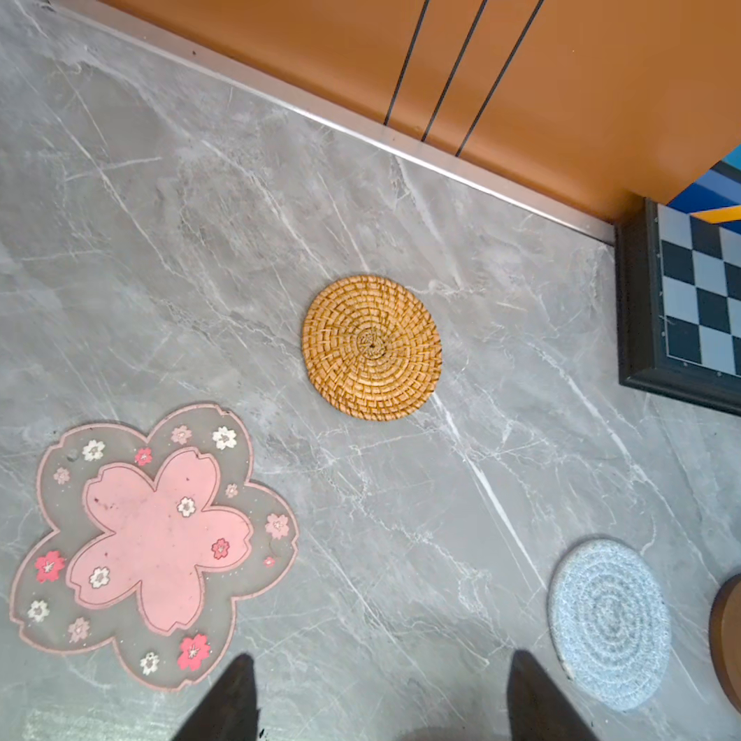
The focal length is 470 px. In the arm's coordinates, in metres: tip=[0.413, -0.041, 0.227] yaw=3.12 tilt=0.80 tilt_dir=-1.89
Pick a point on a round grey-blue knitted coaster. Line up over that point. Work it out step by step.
Round grey-blue knitted coaster: pixel (607, 607)
Going straight down, the gripper lands at: (280, 602)
Error right in the picture ≈ 0.238 m
Error up in the picture ≈ -0.010 m
Picture right, in the arm's axes = (cos(yaw), sin(yaw)) = (cos(3.12), sin(3.12)) = (-1.000, 0.022)
Picture up, in the arm's axes = (-sin(yaw), cos(yaw)) = (-0.022, -1.000)
Move = error right × picture right + error up × picture up = 0.238 × (-1.000, 0.022) + (-0.010) × (-0.022, -1.000) = (-0.238, 0.015) m
Goal = tip + move = (0.413, -0.041) + (-0.238, 0.015) = (0.175, -0.026) m
Length of the move = √((-0.238)² + 0.015²) = 0.238 m
Lined up before moving (within 0.02 m)? 0.238 ≥ 0.02, so no
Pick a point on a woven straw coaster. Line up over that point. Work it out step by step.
Woven straw coaster: pixel (370, 333)
Going straight down, the gripper lands at: (280, 602)
Error right in the picture ≈ 0.055 m
Error up in the picture ≈ 0.175 m
Picture right, in the arm's axes = (cos(yaw), sin(yaw)) = (cos(3.12), sin(3.12)) = (-1.000, 0.022)
Picture up, in the arm's axes = (-sin(yaw), cos(yaw)) = (-0.022, -1.000)
Move = error right × picture right + error up × picture up = 0.055 × (-1.000, 0.022) + 0.175 × (-0.022, -1.000) = (-0.059, -0.174) m
Goal = tip + move = (0.413, -0.041) + (-0.059, -0.174) = (0.354, -0.215) m
Length of the move = √((-0.059)² + (-0.174)²) = 0.184 m
Lined up before moving (within 0.02 m)? 0.184 ≥ 0.02, so no
